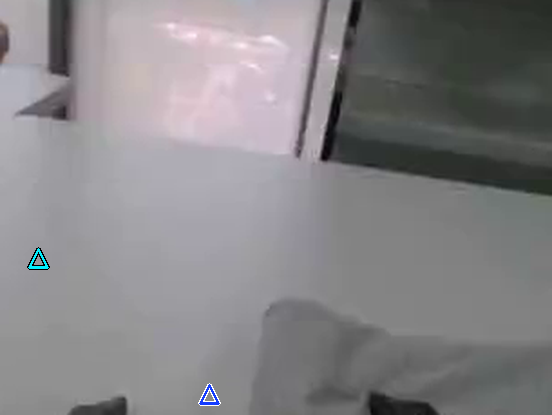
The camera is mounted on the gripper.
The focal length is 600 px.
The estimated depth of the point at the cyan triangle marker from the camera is 318 mm.
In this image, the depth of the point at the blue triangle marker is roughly 245 mm.
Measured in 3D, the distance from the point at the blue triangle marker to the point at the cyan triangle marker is 137 mm.
